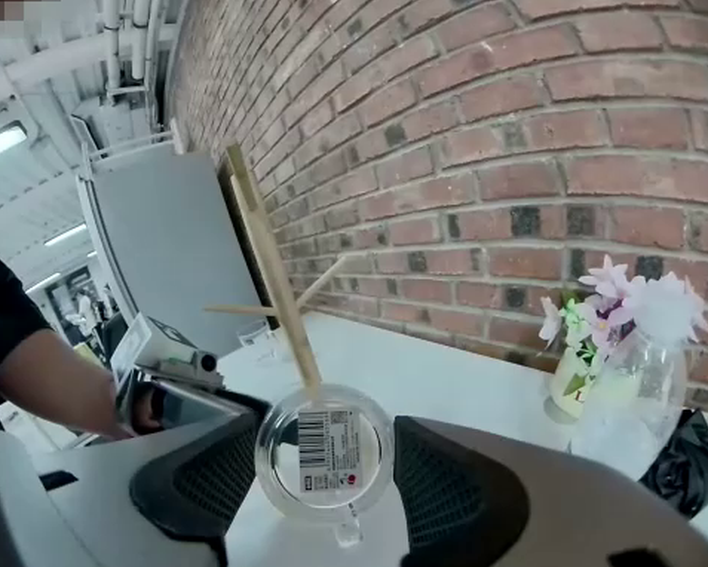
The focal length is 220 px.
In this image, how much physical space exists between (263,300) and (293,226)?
542mm

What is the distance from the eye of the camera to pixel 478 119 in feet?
0.90

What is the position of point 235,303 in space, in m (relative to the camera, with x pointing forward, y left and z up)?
(0.908, 0.525, -0.082)

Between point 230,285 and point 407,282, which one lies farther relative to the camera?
point 230,285

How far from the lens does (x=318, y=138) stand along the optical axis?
0.48 metres

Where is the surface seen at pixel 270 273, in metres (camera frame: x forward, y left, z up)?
(0.184, 0.071, 0.009)

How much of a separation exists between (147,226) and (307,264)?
0.65 metres

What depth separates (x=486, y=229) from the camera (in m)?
0.33

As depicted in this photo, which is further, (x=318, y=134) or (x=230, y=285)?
(x=230, y=285)

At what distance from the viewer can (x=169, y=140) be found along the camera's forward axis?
1.08 metres

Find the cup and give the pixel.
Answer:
(324, 456)

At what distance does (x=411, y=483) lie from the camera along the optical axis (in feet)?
0.23

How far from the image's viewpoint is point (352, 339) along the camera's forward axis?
55.2cm

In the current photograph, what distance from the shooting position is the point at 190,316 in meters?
0.77

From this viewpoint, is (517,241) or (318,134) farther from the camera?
(318,134)

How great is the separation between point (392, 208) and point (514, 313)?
286 millimetres

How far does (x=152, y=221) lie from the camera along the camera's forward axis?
0.65 metres

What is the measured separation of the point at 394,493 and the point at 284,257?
77.9cm
